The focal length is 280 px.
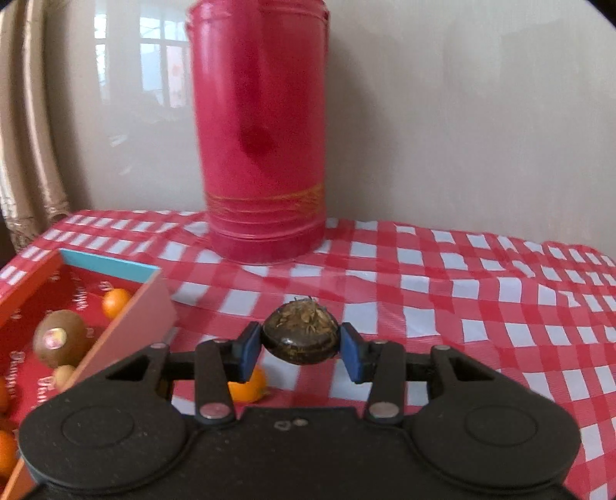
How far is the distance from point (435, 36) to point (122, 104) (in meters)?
0.519

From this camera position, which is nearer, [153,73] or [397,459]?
[397,459]

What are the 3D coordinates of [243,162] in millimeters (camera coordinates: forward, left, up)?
(253, 53, 92)

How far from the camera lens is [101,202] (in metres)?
0.519

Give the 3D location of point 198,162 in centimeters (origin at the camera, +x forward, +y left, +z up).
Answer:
(42.9, 16.7, 16.0)

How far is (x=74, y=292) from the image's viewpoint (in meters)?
0.261

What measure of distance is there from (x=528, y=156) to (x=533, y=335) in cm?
27.3

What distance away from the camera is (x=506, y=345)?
0.200 m

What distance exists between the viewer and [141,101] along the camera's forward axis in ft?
1.258

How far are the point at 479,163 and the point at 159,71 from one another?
515mm

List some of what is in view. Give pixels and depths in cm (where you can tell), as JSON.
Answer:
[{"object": "small orange", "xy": [248, 386]}, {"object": "table", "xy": [462, 277], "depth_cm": 27.5}, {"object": "tall pink thermos", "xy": [261, 134], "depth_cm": 23.5}, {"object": "dark brown water chestnut", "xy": [300, 332]}, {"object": "red fruit box", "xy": [111, 265], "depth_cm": 22.8}, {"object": "small tan fruit", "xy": [63, 376]}]

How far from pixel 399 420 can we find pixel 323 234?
305 mm

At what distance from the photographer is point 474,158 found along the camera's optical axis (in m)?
0.333

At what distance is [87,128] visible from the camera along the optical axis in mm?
427

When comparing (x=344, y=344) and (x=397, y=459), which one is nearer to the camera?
(x=397, y=459)

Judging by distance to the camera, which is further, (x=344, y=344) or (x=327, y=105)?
(x=327, y=105)

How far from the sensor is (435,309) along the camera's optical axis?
0.242 metres

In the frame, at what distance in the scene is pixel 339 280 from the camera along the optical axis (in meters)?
0.275
